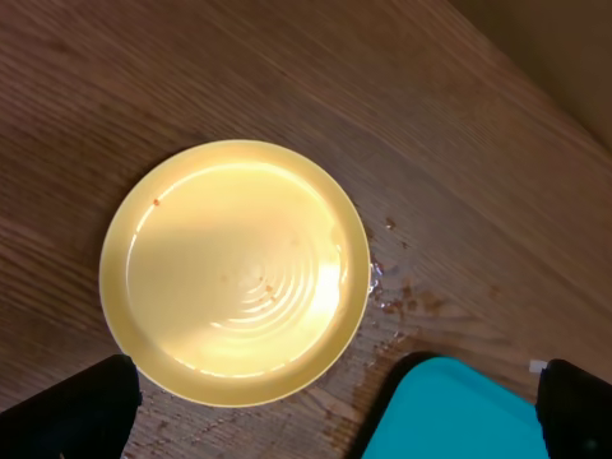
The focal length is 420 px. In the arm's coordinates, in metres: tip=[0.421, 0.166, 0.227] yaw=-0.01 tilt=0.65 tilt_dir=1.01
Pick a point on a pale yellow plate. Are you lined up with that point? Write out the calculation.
Pale yellow plate: at (235, 267)
Going straight down, the gripper lands at: (223, 300)
Gap right in the picture ≈ 0.007 m
Gap up in the picture ≈ 0.025 m
Picture right, in the arm's axes = (cos(yaw), sin(yaw)) = (cos(-0.01), sin(-0.01)) = (1.000, -0.010)
Picture up, in the arm's axes = (-sin(yaw), cos(yaw)) = (0.010, 1.000)
Move = gap right × picture right + gap up × picture up = 0.007 × (1.000, -0.010) + 0.025 × (0.010, 1.000) = (0.007, 0.025) m
Goal = tip + move = (0.421, 0.166) + (0.007, 0.025) = (0.428, 0.191) m
Length of the move = √(0.007² + 0.025²) = 0.026 m
Lined up (within 0.02 m)? 0.026 ≥ 0.02, so no
